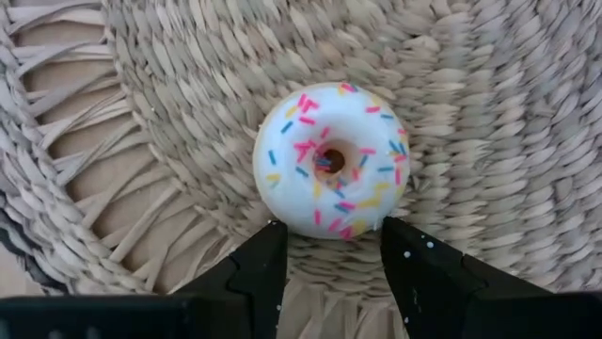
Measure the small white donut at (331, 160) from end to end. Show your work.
True span ≈ 4.5 cm
Endpoints: (331, 83), (331, 238)
Span in pixels = 238 − 83 = 155 px
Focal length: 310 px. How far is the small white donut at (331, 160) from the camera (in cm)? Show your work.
Depth = focal length × true span / span in pixels = 310 × 4.5 / 155 = 9.0 cm
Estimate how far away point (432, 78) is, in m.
0.101
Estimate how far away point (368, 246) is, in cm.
10.3
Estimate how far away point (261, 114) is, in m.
0.104
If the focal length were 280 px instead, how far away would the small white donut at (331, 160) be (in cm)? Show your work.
Depth = focal length × true span / span in pixels = 280 × 4.5 / 155 = 8.1 cm
